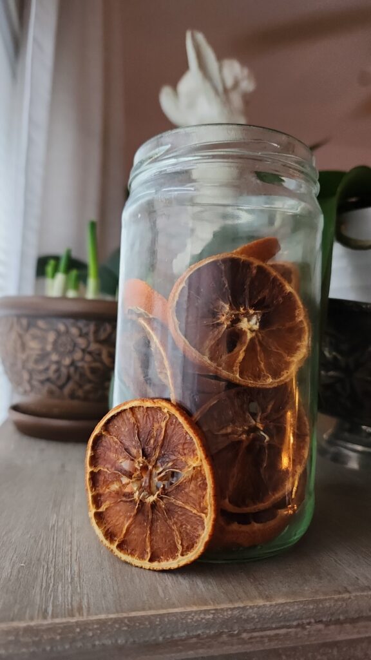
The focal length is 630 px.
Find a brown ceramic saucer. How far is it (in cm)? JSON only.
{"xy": [50, 423], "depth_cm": 38.9}
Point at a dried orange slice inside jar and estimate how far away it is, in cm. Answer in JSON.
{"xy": [239, 321], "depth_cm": 23.1}
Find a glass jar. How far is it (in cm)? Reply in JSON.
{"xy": [229, 315], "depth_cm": 23.0}
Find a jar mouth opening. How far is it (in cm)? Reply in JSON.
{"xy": [220, 145], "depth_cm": 24.6}
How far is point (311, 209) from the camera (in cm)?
26.6
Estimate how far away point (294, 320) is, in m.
0.240
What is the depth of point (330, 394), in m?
0.357
